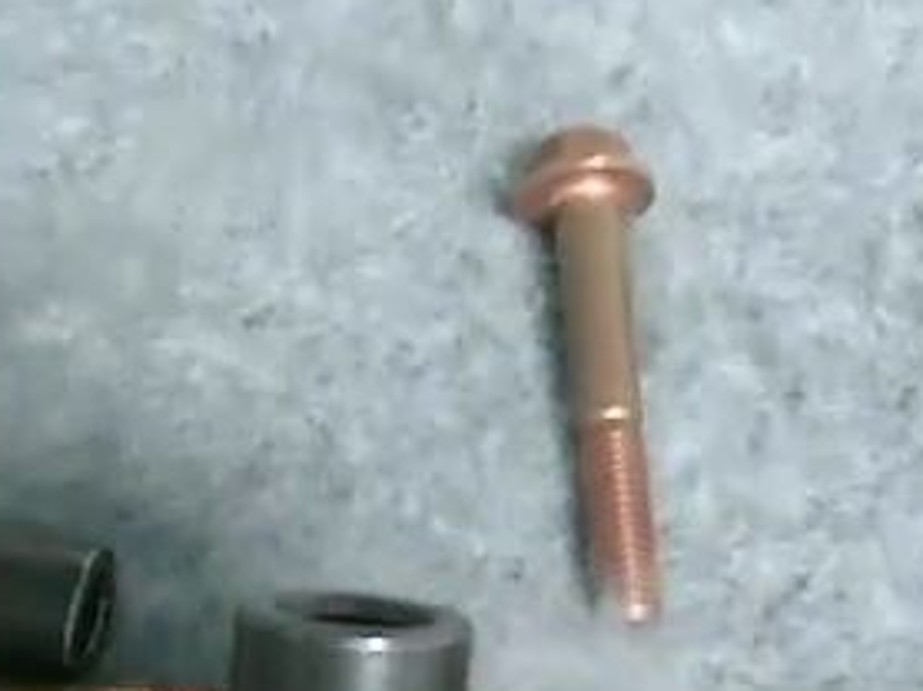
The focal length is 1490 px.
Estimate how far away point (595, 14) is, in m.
0.245
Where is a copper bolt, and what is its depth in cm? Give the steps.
Location: (586, 181)
Edge pixels: (581, 127), (588, 542)
Span in pixels = √((588 − 581)² + (542 − 127)²) = 415 px
Physical span ≈ 6.0 cm
Distance = focal length × physical span ÷ span in pixels = 1490 × 6.0 ÷ 415 = 21.5 cm
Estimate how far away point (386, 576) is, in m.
0.199
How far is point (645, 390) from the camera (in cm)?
21.5
